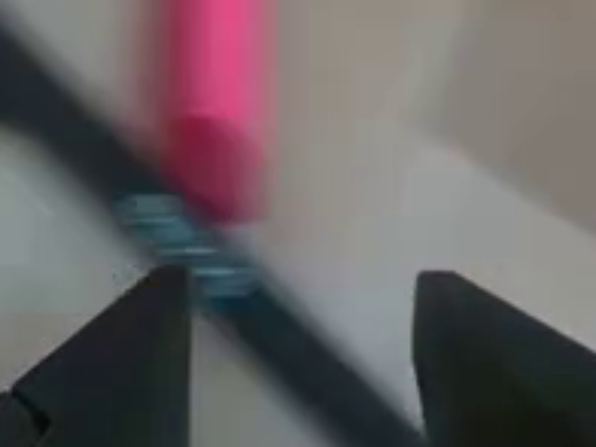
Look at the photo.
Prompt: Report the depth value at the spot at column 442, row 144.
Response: About 6.5 inches.

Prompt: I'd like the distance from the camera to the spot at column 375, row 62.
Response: Maybe 6.4 inches.

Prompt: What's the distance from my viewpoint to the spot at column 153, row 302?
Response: Maybe 3.8 inches.

